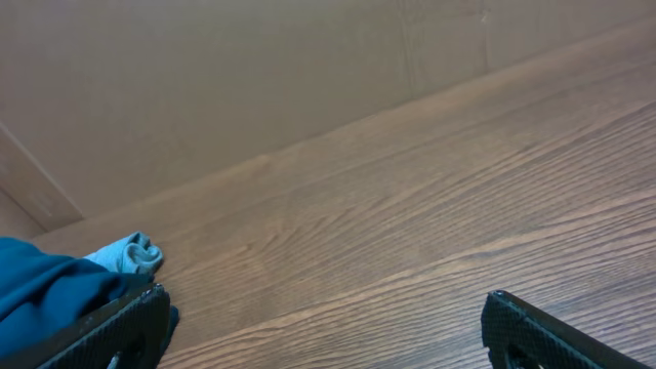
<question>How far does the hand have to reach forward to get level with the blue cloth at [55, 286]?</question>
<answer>13.1 cm.</answer>
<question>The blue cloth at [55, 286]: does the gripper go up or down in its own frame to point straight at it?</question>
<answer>Down.</answer>
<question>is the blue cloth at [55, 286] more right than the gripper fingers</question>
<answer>No.</answer>
